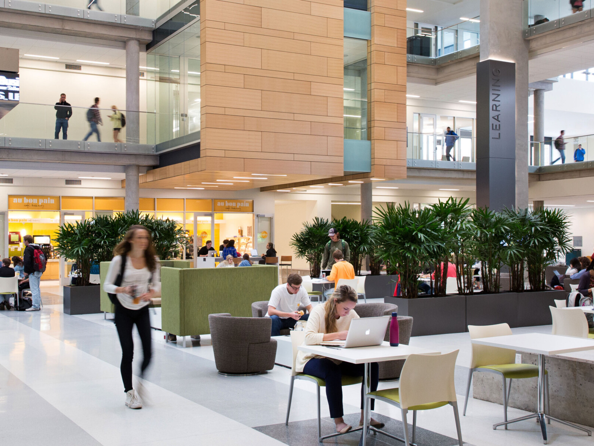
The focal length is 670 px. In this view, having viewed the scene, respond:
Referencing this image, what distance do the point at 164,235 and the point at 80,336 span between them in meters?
4.97

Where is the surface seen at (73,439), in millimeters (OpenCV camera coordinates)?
(-1571, 1516, 4702)

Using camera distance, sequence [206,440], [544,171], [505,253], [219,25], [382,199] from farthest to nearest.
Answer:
[382,199] > [544,171] > [219,25] > [505,253] > [206,440]

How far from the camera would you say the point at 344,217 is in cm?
1700

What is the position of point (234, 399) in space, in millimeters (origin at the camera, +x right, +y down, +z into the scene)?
(-553, 1546, 5910)

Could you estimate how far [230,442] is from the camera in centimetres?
463

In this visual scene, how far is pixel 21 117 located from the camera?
52.8 ft

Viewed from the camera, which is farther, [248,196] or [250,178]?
[248,196]

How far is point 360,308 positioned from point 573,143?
55.9ft

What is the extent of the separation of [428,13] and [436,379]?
21720mm

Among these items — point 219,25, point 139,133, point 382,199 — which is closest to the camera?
point 219,25

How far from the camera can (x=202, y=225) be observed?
76.6 feet

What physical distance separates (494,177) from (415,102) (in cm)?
1175

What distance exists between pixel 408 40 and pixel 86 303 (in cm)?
1404

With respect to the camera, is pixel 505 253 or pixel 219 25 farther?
pixel 219 25

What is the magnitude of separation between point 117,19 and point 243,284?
11504 millimetres

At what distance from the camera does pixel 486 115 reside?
15.1 metres

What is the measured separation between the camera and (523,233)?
1112 cm

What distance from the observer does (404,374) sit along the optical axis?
3.99m

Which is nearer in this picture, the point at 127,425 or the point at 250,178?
the point at 127,425

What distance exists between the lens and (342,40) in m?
16.9

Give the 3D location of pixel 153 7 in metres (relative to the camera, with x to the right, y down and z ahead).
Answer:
(-3.87, -5.82, 18.16)

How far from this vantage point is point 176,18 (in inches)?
661
